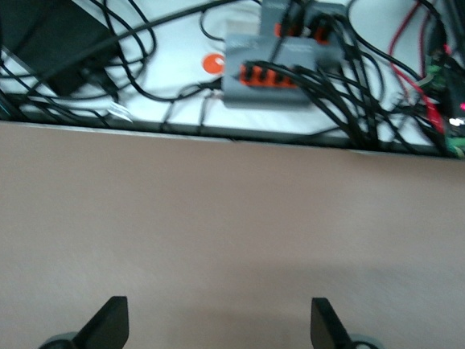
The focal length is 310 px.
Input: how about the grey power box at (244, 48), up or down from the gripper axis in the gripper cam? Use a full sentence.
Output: In image space, the end effector points at the grey power box at (244, 48) after moving up.
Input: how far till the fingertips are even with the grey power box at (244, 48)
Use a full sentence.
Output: The forward offset of the grey power box at (244, 48) from the gripper's fingertips along the tool axis is 6.6 inches.
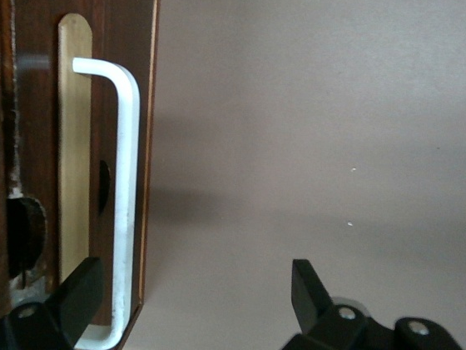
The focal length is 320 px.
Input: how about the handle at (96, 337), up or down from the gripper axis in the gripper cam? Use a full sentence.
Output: In image space, the end effector points at the handle at (96, 337) after moving down.
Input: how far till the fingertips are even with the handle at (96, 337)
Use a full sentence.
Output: The forward offset of the handle at (96, 337) from the gripper's fingertips along the tool axis is 0.9 inches.
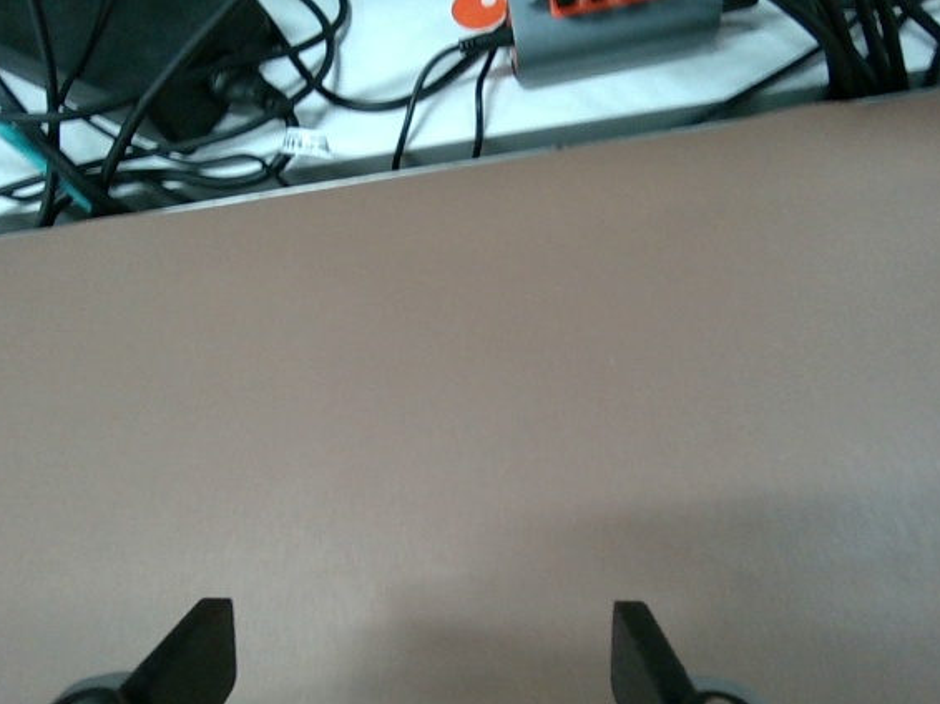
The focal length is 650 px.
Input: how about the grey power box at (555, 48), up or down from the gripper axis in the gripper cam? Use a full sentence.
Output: In image space, the end effector points at the grey power box at (555, 48) after moving up.
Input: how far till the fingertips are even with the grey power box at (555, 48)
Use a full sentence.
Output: The forward offset of the grey power box at (555, 48) from the gripper's fingertips along the tool axis is 5.8 inches.
